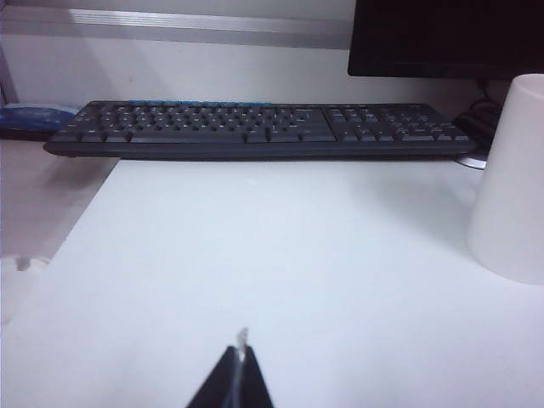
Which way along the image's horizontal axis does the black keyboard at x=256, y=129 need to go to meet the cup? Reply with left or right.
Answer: Right
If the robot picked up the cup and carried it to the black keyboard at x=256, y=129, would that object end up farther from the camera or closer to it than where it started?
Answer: Farther
